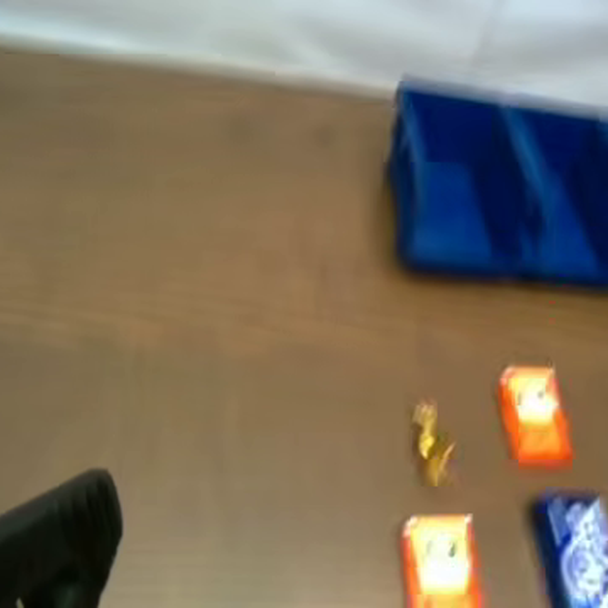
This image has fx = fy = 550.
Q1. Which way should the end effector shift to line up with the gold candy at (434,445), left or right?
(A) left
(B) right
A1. B

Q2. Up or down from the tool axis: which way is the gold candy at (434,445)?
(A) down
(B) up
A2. A

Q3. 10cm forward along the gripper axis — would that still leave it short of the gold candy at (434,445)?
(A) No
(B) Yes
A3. B

